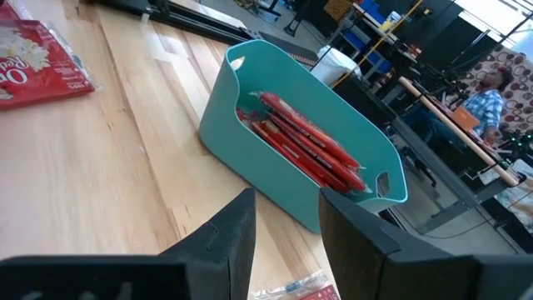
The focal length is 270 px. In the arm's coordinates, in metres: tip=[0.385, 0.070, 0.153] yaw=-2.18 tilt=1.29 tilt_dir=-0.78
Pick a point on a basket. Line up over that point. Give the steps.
Basket: at (275, 167)
Going straight down, the gripper lands: below the picture
Gap right in the picture ≈ 0.069 m
Gap up in the picture ≈ 0.160 m
Picture right, in the arm's axes = (cos(yaw), sin(yaw)) = (cos(-2.18), sin(-2.18)) = (-0.572, -0.820)
Picture up, in the arm's axes = (-sin(yaw), cos(yaw)) = (0.820, -0.572)
Move = gap right × picture right + gap up × picture up = 0.069 × (-0.572, -0.820) + 0.160 × (0.820, -0.572) = (0.092, -0.148) m
Goal = tip + move = (0.385, 0.070) + (0.092, -0.148) = (0.477, -0.078) m
Length of the move = √(0.092² + (-0.148)²) = 0.174 m
Already lined up (within 0.02 m)? 0.174 ≥ 0.02, so no
